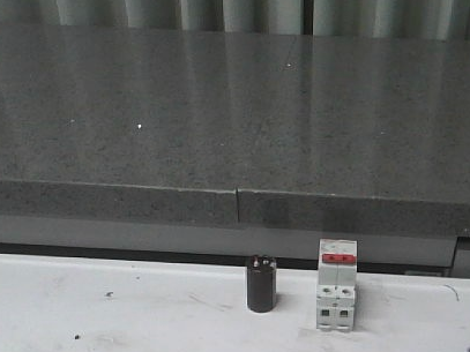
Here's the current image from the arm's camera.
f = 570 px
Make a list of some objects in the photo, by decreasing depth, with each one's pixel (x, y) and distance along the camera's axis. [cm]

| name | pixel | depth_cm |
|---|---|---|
| black cylinder | [260, 269] | 53.1 |
| white circuit breaker | [336, 298] | 51.4 |

